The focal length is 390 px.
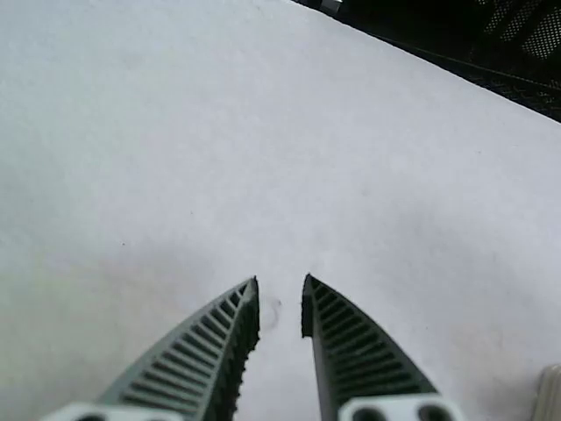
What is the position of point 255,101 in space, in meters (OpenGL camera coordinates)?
(-0.018, 0.078, -0.280)

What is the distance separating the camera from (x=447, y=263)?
0.806 feet

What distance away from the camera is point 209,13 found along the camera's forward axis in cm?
31.5

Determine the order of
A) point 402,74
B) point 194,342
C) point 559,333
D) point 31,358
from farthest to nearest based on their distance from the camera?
point 402,74, point 559,333, point 31,358, point 194,342

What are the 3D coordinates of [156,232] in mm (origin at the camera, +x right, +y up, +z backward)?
(-69, -12, -219)

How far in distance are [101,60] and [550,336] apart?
13.30 inches

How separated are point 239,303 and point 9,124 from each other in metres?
0.204

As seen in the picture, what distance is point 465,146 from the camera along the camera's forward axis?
0.995 ft

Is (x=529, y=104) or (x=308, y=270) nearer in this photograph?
(x=308, y=270)

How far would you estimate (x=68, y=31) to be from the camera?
287 millimetres

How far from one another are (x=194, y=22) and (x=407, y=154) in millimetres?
191

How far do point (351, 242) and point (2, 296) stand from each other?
0.183 metres

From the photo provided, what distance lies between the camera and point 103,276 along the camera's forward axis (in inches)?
7.75

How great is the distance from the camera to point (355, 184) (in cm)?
26.6

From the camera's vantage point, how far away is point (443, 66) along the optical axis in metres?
0.564

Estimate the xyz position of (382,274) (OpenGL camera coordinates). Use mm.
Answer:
(60, -37, -236)

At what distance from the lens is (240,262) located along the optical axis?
0.721 ft

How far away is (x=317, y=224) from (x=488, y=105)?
0.207 metres

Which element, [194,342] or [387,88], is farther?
[387,88]

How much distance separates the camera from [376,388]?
83 mm

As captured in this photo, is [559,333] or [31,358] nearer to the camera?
[31,358]

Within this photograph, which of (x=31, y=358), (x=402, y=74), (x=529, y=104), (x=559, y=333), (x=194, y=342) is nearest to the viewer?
(x=194, y=342)

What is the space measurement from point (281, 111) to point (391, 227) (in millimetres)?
110
